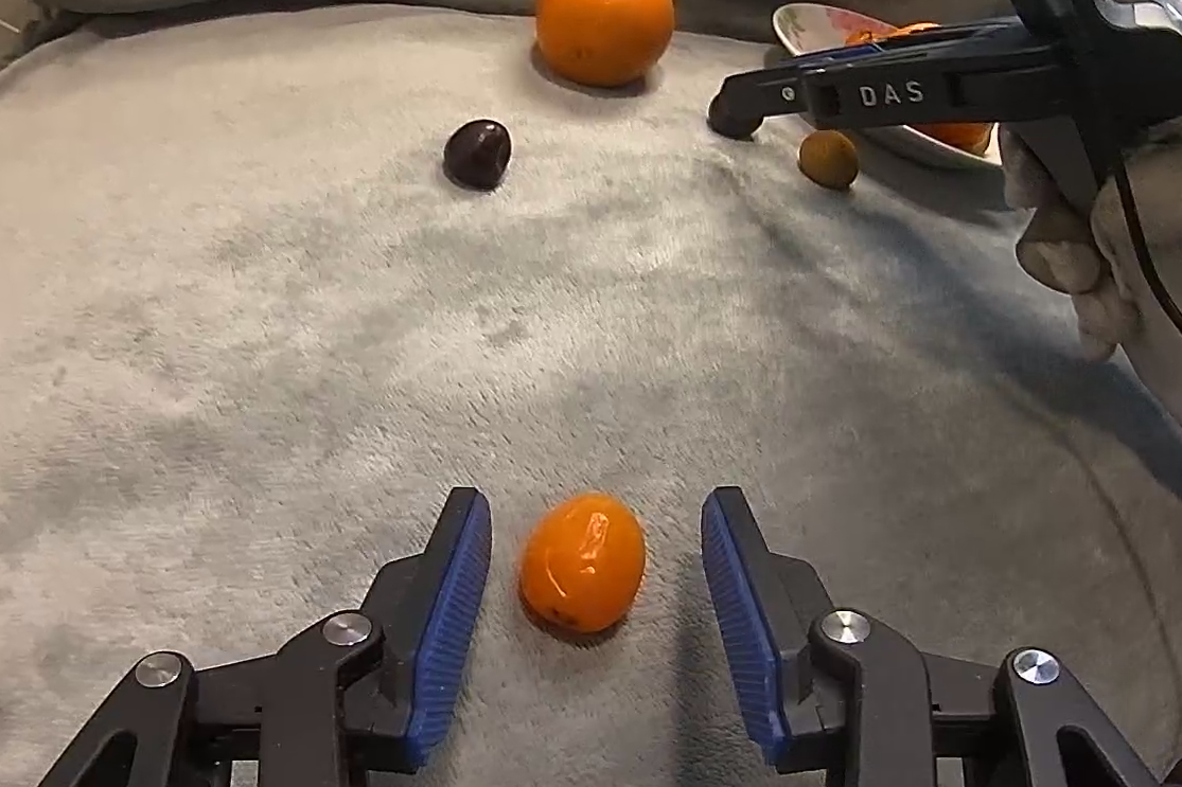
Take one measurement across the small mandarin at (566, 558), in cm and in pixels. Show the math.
Actual size ≈ 2.3 cm
Edge pixels: (525, 544), (640, 585)
Size in pixels = √((640 − 525)² + (585 − 544)²) = 122 px
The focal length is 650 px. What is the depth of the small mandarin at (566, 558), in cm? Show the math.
Distance from the camera = focal length × actual size ÷ size in pixels = 650 × 2.3 ÷ 122 = 12.3 cm
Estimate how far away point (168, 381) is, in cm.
13.7
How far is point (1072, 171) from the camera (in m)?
0.16
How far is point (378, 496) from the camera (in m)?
0.13
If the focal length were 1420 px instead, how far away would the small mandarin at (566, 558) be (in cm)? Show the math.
Distance from the camera = focal length × actual size ÷ size in pixels = 1420 × 2.3 ÷ 122 = 26.8 cm
